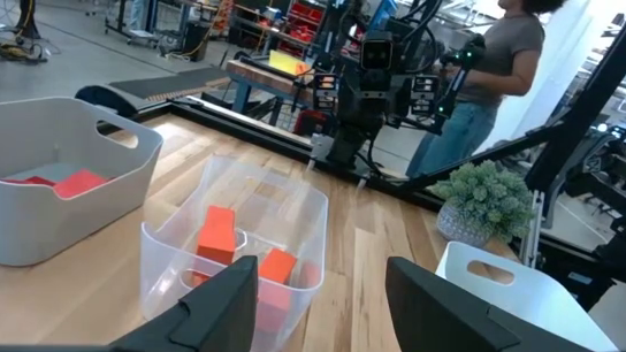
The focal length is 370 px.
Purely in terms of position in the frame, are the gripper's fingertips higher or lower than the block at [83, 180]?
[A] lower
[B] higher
[A]

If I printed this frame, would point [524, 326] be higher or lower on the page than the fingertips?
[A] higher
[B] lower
[B]

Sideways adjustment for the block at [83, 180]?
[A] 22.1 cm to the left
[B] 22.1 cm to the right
[A]

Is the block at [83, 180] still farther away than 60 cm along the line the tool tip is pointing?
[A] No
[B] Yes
[A]

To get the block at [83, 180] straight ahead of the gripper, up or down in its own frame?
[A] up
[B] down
[B]

